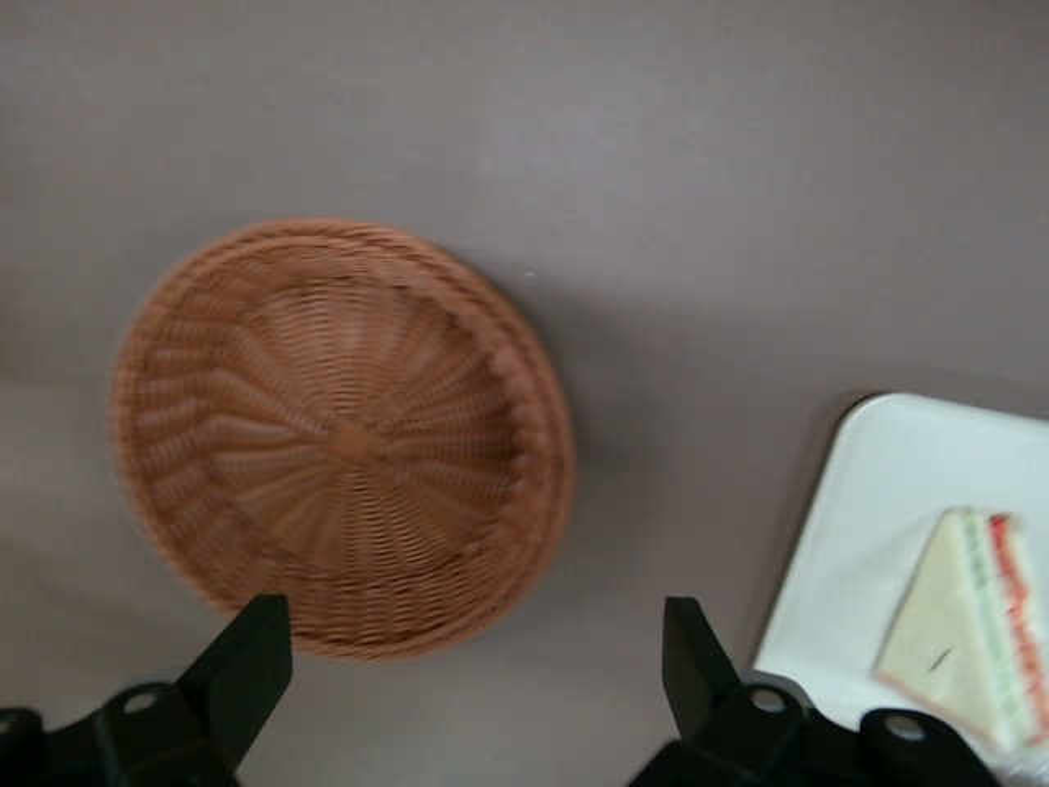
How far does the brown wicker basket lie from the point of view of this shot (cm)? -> Somewhere near 43.4 cm.
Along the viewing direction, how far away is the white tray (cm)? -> It's roughly 42.9 cm from the lens.
